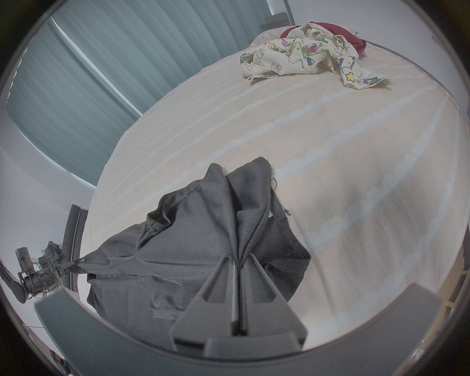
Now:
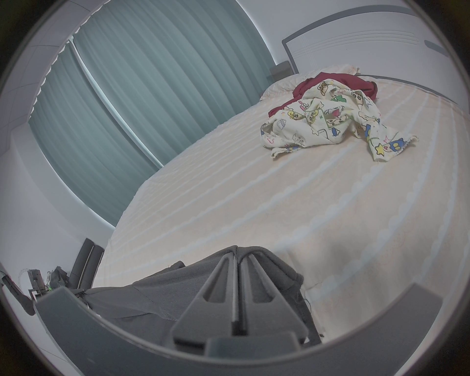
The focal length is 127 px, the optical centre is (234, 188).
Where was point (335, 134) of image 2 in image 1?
[310, 64]
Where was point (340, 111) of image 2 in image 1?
[317, 47]
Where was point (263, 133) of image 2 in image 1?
[242, 62]
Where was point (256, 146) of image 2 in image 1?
[236, 78]
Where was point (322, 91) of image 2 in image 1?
[305, 32]
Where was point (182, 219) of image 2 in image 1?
[160, 144]
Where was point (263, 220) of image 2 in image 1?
[233, 124]
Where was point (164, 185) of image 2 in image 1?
[144, 127]
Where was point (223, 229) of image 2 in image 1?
[197, 138]
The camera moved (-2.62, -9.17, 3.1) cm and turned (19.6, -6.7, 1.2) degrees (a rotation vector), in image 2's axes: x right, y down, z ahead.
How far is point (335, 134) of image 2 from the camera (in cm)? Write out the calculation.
Same point in image 1: (310, 64)
Lens distortion: too large to triangulate
Estimated depth ≈ 21.5 cm
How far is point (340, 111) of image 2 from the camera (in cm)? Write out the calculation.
Same point in image 1: (317, 47)
Lens distortion: too large to triangulate
Estimated depth ≈ 20.5 cm
